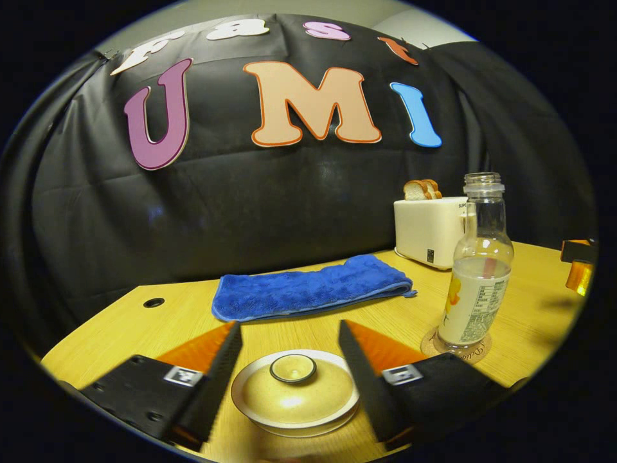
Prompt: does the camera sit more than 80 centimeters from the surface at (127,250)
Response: No.

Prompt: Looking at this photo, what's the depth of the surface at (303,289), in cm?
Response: Around 30.8 centimeters.

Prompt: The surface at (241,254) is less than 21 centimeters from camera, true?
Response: No.

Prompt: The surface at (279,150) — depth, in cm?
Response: Around 42.3 centimeters.

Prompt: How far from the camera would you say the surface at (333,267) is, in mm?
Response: Around 408 millimeters.

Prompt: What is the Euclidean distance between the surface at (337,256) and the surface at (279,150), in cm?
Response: Around 33.1 centimeters.

